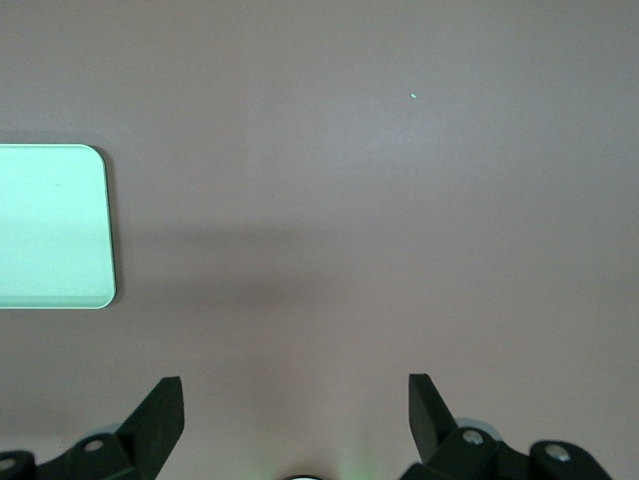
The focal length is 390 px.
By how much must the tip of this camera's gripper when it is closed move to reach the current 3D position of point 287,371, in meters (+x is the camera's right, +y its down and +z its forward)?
(-0.050, 0.164, 0.503)

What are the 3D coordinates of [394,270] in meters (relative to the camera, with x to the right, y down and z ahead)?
(0.119, 0.047, 0.631)

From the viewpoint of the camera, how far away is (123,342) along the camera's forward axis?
661mm

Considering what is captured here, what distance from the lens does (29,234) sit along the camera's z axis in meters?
0.62

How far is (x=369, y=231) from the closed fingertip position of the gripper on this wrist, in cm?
47.1

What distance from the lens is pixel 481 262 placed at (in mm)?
627

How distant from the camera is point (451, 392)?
66.9cm

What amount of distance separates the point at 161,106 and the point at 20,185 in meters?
0.26

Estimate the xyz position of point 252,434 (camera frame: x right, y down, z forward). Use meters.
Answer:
(-0.126, 0.346, 0.690)

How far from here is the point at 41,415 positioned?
0.69 m

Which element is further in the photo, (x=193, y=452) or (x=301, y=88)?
(x=193, y=452)

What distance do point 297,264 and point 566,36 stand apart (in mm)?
530

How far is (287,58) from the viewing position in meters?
0.57

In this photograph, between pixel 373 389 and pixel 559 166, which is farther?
pixel 373 389

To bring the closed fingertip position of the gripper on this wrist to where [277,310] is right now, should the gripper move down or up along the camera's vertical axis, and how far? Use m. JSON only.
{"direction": "down", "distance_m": 0.055}

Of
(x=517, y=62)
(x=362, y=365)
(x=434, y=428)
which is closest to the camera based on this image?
(x=434, y=428)

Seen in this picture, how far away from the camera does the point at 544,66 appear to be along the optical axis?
57.2cm

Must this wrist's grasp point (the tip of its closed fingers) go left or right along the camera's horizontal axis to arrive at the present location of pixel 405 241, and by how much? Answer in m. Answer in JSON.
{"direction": "right", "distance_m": 0.146}

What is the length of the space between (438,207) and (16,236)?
27.02 inches

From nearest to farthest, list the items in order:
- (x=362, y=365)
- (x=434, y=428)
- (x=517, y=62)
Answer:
1. (x=434, y=428)
2. (x=517, y=62)
3. (x=362, y=365)

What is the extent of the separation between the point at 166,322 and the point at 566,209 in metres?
0.68

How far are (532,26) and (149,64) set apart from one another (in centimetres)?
57.3

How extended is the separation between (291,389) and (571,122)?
625 millimetres

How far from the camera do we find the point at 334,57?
574mm

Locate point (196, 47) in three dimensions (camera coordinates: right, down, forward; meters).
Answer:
(-0.188, -0.290, 0.574)

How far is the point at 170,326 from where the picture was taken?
0.66m
